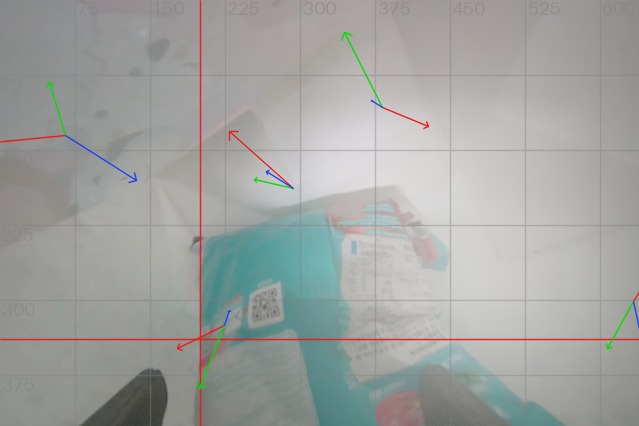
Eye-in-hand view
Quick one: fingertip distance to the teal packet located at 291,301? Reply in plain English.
Straight-line range from the fingertips to the teal packet located at 291,301: 2.7 centimeters.
